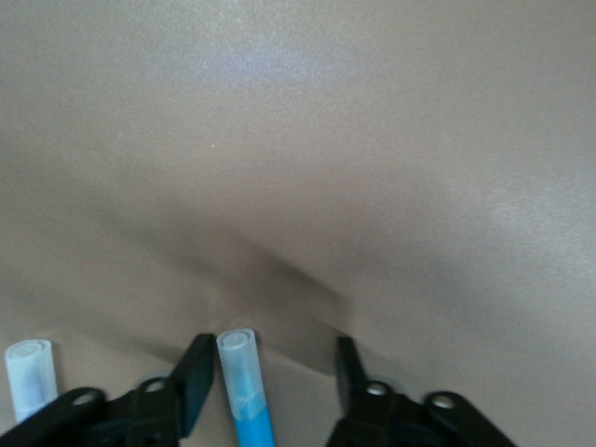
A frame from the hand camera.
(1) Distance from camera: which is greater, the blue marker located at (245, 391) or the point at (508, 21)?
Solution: The blue marker located at (245, 391)
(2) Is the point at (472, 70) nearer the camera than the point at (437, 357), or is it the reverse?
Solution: The point at (472, 70)
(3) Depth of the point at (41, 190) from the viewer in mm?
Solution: 137 millimeters
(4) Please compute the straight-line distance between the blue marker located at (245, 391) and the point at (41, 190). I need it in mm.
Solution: 114 millimeters
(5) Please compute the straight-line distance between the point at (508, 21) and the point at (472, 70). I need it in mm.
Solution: 19 millimeters
